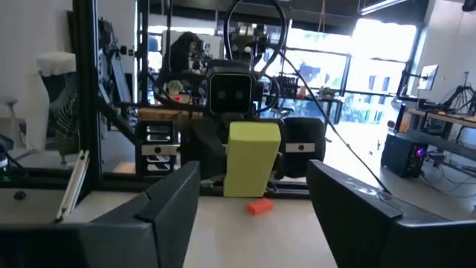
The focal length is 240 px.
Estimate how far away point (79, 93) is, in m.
0.527
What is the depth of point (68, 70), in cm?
173.9
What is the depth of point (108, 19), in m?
3.414
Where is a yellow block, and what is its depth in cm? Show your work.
Pixel: (255, 137)
Edges: (228, 157), (273, 162)
Size in the image = sqrt((273 - 228)^2 + (162 - 157)^2) = 45 px
Actual size: about 2.9 cm
Depth = focal length * actual size / size in the image = 240 * 2.9 / 45 = 15.5 cm
